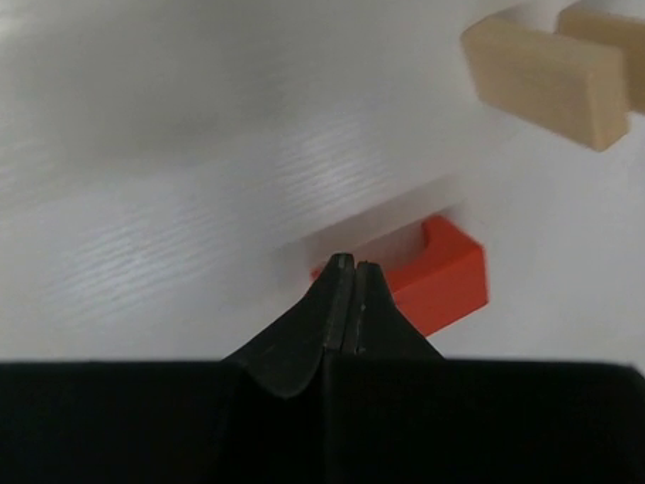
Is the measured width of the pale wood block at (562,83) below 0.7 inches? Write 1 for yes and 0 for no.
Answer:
0
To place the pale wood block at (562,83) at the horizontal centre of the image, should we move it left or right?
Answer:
left
